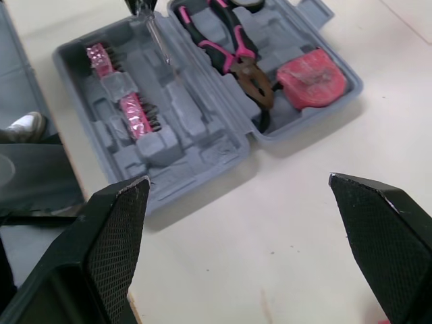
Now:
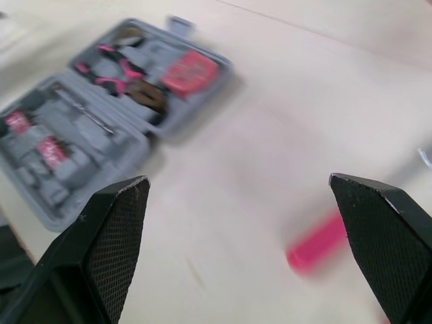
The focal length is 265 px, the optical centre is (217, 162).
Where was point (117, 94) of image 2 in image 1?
[222, 70]
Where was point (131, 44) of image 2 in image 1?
[249, 7]
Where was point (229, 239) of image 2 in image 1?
[305, 288]
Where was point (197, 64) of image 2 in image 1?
[324, 70]
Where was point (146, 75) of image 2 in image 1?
[258, 57]
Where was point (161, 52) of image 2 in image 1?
[280, 31]
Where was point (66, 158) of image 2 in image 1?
[151, 129]
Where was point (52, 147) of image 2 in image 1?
[137, 110]
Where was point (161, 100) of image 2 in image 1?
[271, 98]
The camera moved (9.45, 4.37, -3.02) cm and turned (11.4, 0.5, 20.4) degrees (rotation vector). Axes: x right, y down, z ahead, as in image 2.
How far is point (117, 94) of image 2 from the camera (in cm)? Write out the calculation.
Same point in image 1: (222, 70)
Lens distortion: small
With the camera's turn undone = (222, 70) rotated by (-11.4, -0.5, -20.4) degrees = (198, 129)
Shift in x = 198 - 117 = 81 px
Pixels from centre = 198 - 217 = -19 px
Depth = (focal length * move right - pixels from centre * move ahead) / shift = (265 * 9.45 - (-19) * (-3.02)) / 81 = (2504.25 - 57.38) / 81 = 2446.87 / 81 = 30.2 cm
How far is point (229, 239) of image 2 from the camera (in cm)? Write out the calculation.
Same point in image 1: (305, 288)
Lens distortion: small
With the camera's turn undone = (305, 288) rotated by (-11.4, -0.5, -20.4) degrees = (364, 314)
Shift in x = 364 - 229 = 135 px
Pixels from centre = 364 - 217 = 147 px
Depth = (focal length * move right - pixels from centre * move ahead) / shift = (265 * 9.45 - 147 * (-3.02)) / 135 = (2504.25 - (-443.94)) / 135 = 2948.19 / 135 = 21.8 cm
